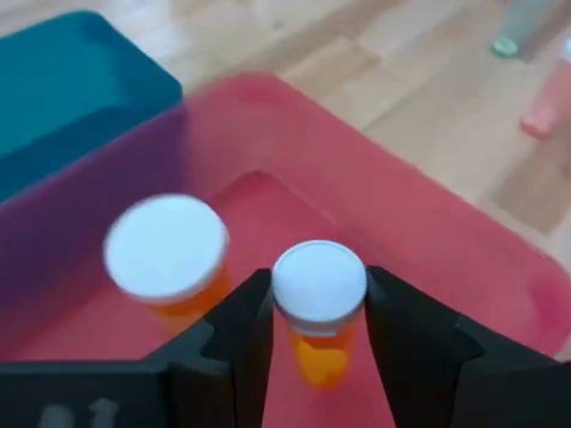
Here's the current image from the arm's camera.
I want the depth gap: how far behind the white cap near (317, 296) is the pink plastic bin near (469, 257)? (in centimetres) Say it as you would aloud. Eight centimetres
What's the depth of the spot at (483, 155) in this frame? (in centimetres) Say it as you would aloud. Twenty-seven centimetres
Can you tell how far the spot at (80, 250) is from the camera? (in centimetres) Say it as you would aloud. Twenty centimetres
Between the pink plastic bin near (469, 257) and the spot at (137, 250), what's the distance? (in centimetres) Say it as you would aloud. Fourteen centimetres
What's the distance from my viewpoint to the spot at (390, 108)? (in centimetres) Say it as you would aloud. Twenty-nine centimetres
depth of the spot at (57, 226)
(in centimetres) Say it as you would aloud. Eighteen centimetres
